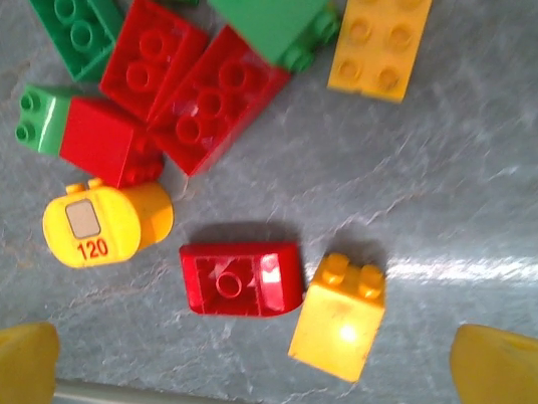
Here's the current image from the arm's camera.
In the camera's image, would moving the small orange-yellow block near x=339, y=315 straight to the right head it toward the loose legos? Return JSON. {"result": "no"}
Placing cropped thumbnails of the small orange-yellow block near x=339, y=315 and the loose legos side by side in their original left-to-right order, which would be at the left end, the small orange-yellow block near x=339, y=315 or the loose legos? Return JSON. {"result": "the loose legos"}
